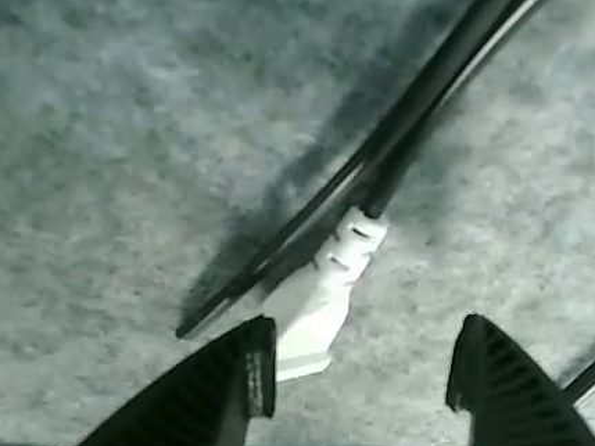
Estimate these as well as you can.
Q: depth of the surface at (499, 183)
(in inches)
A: 5
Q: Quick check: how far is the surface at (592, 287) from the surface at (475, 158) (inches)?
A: 2
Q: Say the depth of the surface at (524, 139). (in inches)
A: 4
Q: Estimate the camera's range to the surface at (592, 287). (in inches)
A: 5
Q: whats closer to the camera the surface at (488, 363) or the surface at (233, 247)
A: surface at (488, 363)
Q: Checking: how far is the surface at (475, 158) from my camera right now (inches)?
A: 4
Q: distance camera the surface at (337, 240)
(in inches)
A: 5
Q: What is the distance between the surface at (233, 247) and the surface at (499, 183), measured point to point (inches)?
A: 2
